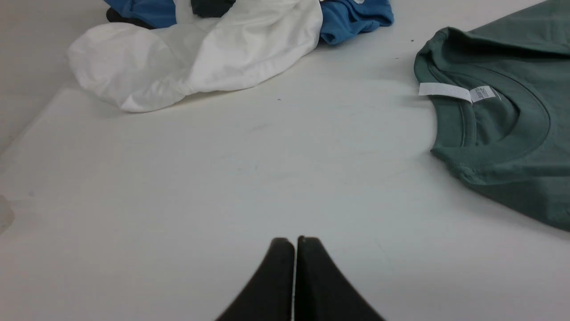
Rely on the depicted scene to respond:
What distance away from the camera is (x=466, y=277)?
0.24 metres

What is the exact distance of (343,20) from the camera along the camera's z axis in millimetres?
490

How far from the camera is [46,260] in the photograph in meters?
0.29

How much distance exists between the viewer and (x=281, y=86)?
0.44 m

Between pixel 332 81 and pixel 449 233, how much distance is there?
0.722 ft

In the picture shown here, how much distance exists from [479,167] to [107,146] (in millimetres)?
329

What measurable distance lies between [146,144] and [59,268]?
0.14 meters

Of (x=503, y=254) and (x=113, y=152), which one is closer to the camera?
(x=503, y=254)

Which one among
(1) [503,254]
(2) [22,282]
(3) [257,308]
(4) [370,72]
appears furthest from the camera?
(4) [370,72]

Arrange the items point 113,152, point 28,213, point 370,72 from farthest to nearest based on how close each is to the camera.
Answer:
point 370,72
point 113,152
point 28,213

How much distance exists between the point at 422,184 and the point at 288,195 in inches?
4.01

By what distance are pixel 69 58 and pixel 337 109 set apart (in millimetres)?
302

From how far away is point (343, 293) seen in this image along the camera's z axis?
0.08 metres

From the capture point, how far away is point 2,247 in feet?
1.00

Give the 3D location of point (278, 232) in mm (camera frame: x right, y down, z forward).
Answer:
(-6, 47, 287)

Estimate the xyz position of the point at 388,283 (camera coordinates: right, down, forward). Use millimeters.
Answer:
(62, 72, 248)

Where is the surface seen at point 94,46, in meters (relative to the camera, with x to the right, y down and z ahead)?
(-0.218, -0.135, 0.458)

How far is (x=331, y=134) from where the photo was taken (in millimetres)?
363

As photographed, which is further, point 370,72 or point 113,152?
point 370,72

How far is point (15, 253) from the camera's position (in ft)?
0.98

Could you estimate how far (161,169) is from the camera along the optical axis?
0.35m

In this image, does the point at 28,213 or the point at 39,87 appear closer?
the point at 28,213

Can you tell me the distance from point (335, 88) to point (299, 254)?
338 mm
